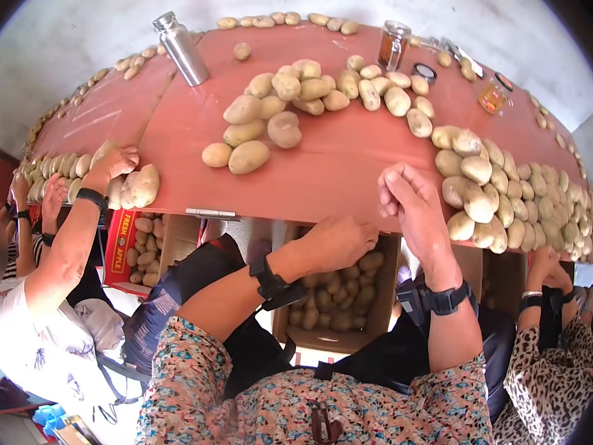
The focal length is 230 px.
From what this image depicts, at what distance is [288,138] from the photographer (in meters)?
0.389

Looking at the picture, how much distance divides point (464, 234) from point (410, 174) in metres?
0.209

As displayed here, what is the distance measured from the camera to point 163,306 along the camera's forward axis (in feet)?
1.262

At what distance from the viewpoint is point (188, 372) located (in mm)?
199

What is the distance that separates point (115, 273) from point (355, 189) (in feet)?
2.690

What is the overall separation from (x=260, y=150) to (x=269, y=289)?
23.9 centimetres

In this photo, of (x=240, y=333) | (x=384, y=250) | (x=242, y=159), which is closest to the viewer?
(x=242, y=159)

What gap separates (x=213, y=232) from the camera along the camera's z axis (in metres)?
0.777

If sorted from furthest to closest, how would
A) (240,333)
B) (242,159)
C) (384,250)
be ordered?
(384,250) → (240,333) → (242,159)

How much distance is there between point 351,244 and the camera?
0.979ft

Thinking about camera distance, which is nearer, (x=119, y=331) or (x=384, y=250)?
(x=119, y=331)

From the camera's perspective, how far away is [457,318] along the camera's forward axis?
0.232 metres

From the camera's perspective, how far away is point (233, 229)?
82.6 centimetres

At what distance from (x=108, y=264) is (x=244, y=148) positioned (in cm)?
65.2

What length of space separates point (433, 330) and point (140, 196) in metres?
0.567

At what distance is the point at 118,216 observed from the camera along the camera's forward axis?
0.633 meters

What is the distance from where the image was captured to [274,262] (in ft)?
0.975

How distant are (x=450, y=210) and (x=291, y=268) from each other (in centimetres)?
32.9

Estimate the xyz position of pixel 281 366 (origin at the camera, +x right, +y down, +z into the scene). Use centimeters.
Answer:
(-2.9, 30.7, 41.9)

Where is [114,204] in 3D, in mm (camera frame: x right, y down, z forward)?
(-421, -49, 406)

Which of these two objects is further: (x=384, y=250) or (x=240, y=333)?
(x=384, y=250)

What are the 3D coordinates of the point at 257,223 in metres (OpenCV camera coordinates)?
(-0.138, 0.002, 0.807)
